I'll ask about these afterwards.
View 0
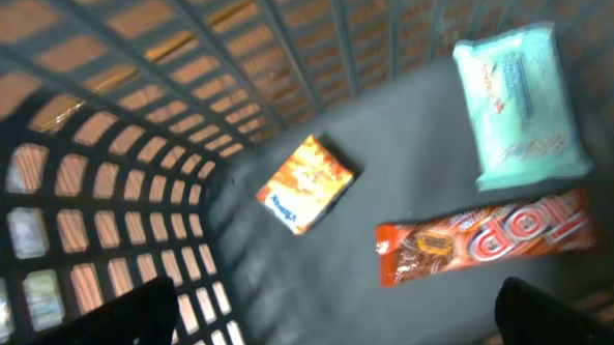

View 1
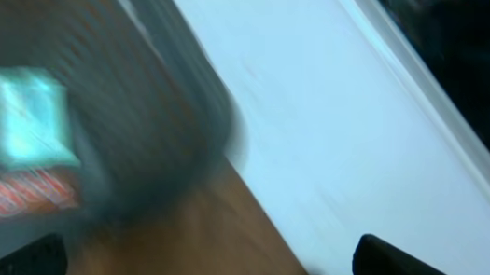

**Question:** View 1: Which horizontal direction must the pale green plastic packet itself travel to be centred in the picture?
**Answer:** right

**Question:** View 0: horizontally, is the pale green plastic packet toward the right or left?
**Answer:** right

